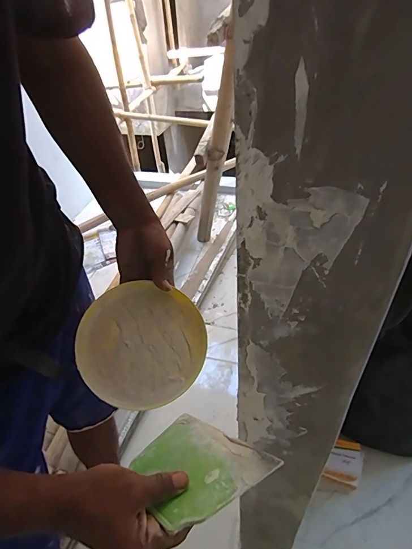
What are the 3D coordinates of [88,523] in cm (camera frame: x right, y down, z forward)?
(-10.1, 21.3, 29.9)

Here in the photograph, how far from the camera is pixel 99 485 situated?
32.0 cm

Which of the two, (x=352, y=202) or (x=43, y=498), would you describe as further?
(x=43, y=498)

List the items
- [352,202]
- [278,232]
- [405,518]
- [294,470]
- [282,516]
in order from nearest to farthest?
1. [352,202]
2. [278,232]
3. [294,470]
4. [282,516]
5. [405,518]

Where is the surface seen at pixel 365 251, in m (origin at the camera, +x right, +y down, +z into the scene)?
(0.113, -0.016, 0.247)

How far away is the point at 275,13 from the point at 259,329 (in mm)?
238

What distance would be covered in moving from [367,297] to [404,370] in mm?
810

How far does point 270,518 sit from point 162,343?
46.3 centimetres

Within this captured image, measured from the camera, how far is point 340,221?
0.777 ft

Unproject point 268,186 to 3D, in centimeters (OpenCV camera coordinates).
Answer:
(4.1, -5.8, 23.1)

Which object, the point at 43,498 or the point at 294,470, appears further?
the point at 294,470

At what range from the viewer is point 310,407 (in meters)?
0.396

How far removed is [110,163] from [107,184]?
0.097 feet

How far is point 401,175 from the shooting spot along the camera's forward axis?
0.680 feet

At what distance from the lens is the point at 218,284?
1704 mm

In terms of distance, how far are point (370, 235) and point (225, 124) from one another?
1.316 m

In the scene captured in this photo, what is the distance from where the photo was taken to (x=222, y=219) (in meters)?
2.031

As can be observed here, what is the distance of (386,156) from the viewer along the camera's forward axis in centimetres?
20.3

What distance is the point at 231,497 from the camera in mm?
336

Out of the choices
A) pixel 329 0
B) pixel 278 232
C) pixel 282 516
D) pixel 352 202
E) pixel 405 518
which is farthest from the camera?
pixel 405 518

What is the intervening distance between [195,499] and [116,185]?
0.392 m

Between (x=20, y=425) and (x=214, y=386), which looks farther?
(x=214, y=386)

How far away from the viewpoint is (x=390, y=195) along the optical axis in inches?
8.51
